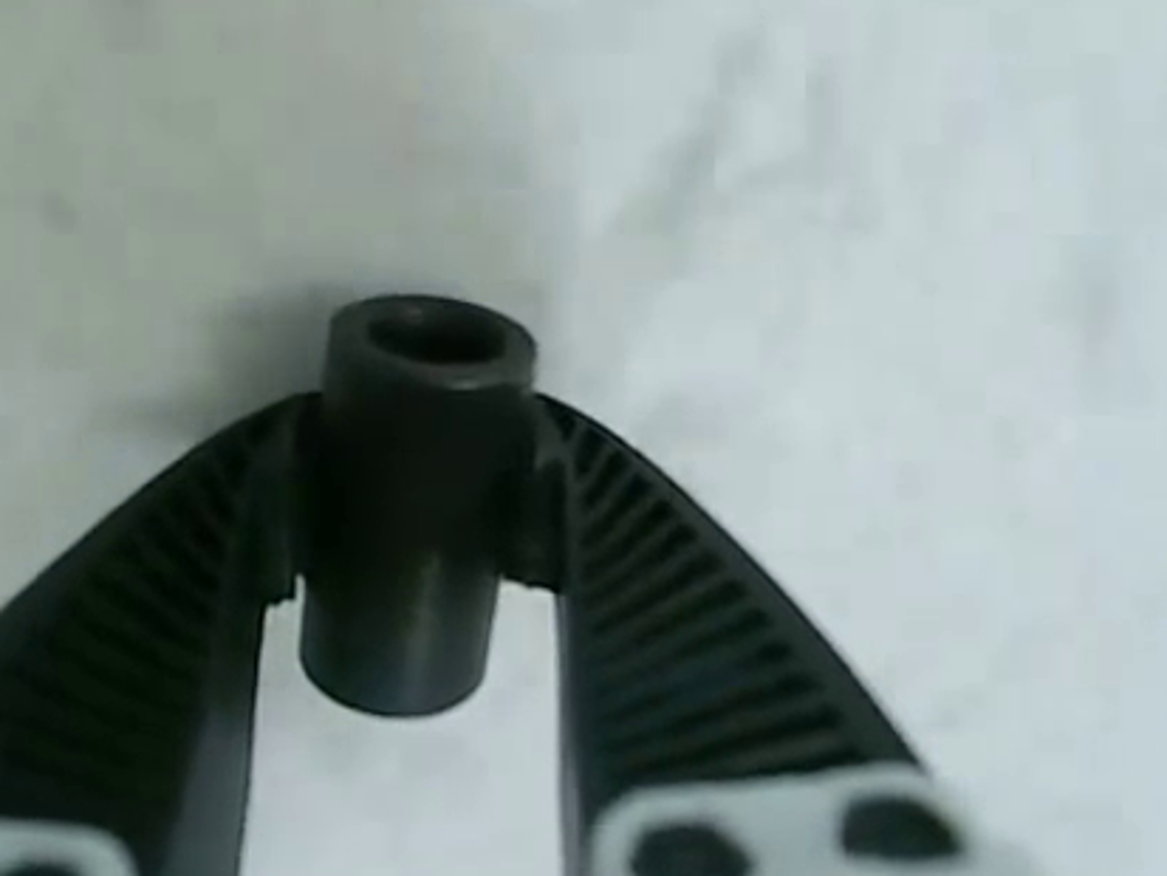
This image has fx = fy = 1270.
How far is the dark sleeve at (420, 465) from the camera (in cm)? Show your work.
True span ≈ 4.2 cm
Edge pixels: (394, 717), (438, 298)
Span in pixels = sqrt((438 - 394)^2 + (717 - 298)^2) = 421 px
Depth = focal length * true span / span in pixels = 1270 * 4.2 / 421 = 12.7 cm
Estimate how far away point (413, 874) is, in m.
0.165
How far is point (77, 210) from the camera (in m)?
0.133
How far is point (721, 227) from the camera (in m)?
0.136
